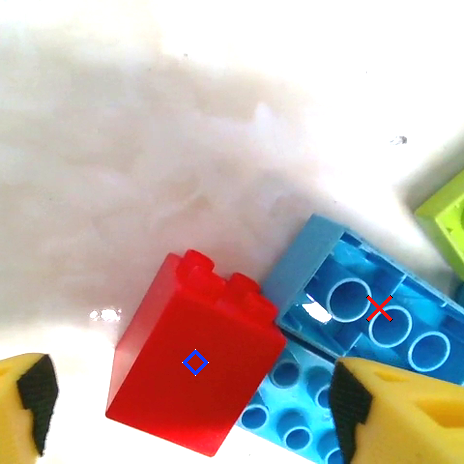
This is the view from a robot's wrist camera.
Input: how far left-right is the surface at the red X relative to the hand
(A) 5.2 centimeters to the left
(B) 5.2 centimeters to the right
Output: (B) 5.2 centimeters to the right
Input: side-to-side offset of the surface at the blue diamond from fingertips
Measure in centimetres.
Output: 0.1 centimeters to the right
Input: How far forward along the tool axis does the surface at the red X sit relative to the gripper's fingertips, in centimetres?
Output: 1.6 centimeters
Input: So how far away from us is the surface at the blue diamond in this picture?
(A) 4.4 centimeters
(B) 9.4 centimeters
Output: (B) 9.4 centimeters
